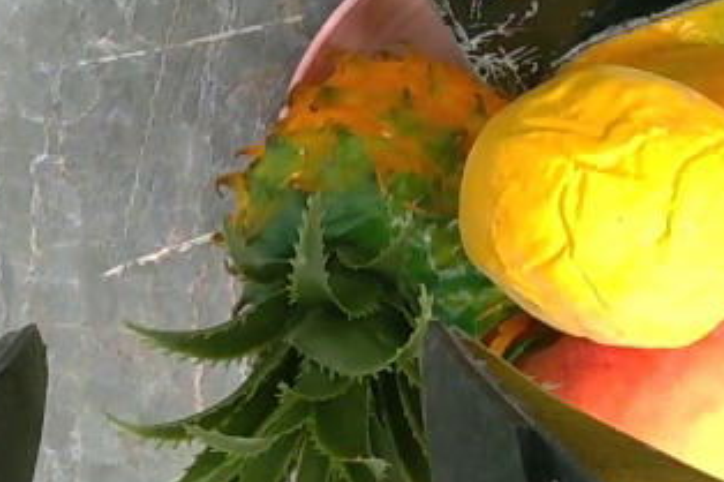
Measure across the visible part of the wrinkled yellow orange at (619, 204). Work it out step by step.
Actual size ≈ 5.4 cm
Edge pixels: (544, 319), (694, 93)
Size in pixels = sqrt((694 - 544)^2 + (319 - 93)^2) = 271 px
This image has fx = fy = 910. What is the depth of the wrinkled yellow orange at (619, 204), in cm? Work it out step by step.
Distance = focal length * actual size / size in pixels = 910 * 5.4 / 271 = 18.1 cm
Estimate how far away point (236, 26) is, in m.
0.34
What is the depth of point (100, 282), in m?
0.40
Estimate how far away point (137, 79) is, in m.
0.36
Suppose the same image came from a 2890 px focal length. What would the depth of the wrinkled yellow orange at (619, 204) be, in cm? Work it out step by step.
Distance = focal length * actual size / size in pixels = 2890 * 5.4 / 271 = 57.6 cm
